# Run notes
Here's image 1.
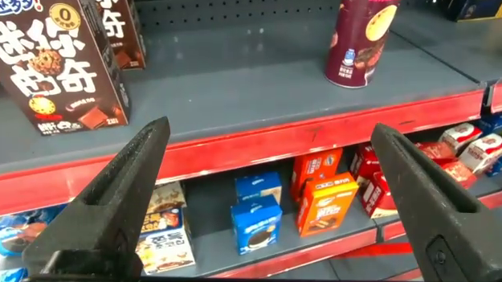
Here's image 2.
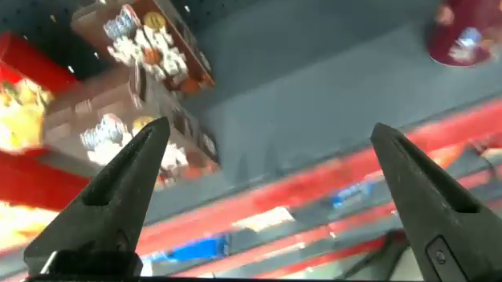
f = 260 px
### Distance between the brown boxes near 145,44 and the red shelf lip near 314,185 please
0.240 m

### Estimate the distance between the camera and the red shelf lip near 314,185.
0.287 m

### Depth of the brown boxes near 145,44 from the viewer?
0.287 m

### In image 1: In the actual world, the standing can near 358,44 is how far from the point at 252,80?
0.140 m

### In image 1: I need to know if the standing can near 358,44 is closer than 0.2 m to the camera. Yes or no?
no

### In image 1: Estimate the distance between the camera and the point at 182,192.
0.659 m

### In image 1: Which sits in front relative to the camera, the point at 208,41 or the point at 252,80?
the point at 252,80

